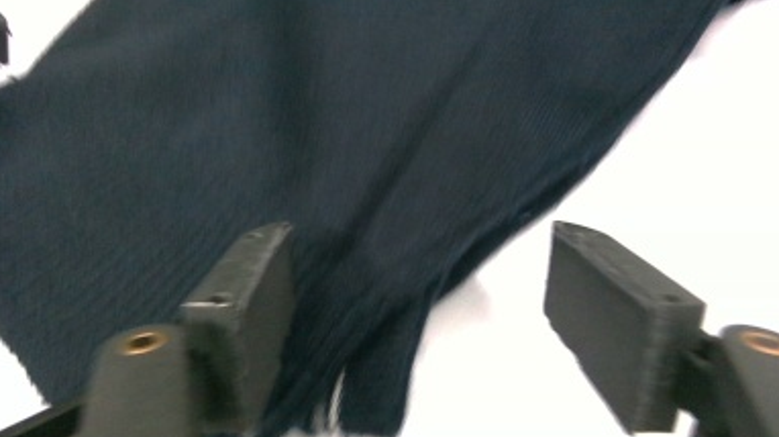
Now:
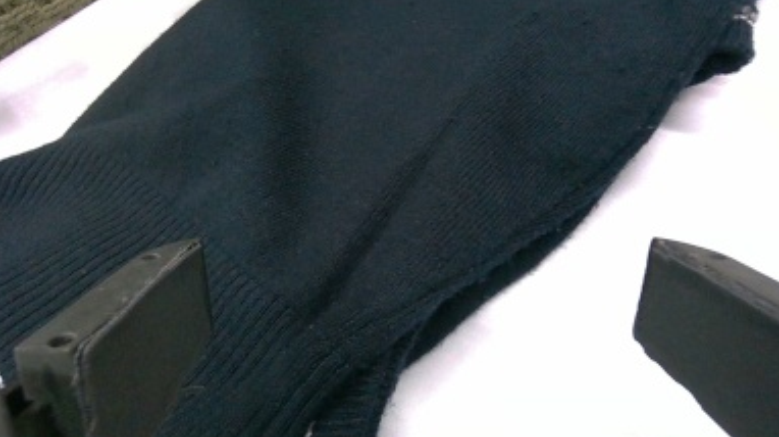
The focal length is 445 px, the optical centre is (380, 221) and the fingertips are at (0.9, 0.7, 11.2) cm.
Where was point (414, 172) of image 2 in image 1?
[438, 103]
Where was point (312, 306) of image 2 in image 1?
[339, 243]
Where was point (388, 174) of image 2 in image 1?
[408, 105]
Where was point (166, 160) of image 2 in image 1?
[154, 92]
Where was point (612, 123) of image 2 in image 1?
[641, 53]
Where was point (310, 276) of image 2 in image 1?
[333, 214]
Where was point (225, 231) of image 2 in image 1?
[231, 169]
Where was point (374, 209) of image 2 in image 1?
[395, 143]
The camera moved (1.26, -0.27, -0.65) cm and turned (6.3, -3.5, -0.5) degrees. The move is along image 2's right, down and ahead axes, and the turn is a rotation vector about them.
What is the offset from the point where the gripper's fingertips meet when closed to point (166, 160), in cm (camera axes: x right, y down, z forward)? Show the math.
In image 1: (154, 92)
Lens distortion: small
With the camera's turn undone = (154, 92) rotated by (-6.3, 3.5, 0.5) degrees = (193, 145)
Parallax in x = 193 - 166 = 27 px
Pixels from centre = 193 - 380 = -187 px
Depth = (focal length * move right - pixels from centre * move ahead) / parallax = (445 * 1.26 - (-187) * (-0.65)) / 27 = (560.7 - 121.55) / 27 = 439.15 / 27 = 16.3 cm
Right of the camera = (x - centre x) * depth / focal length = (166 - 380) * 16.3 / 445 = -7.8 cm
Down from the camera = (y - centre y) * depth / focal length = (160 - 221) * 16.3 / 445 = -2.2 cm
From the fingertips = (right, down, depth) - fingertips = (-7.8, -2.2, 16.3) - (0.9, 0.7, 11.2) = (-8.7, -2.9, 5.1) cm
Between the fingers? no
